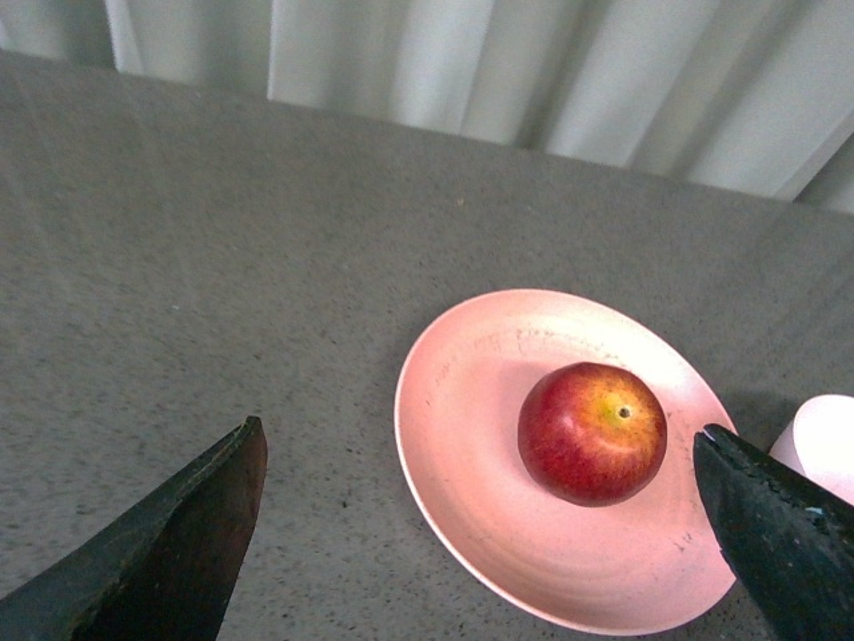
Suppose you trimmed away the left half of the picture. Would most of the apple at column 591, row 419 remain?
Answer: yes
Would the apple at column 591, row 419 be left of centre in a horizontally flipped copy of this image?
Answer: yes
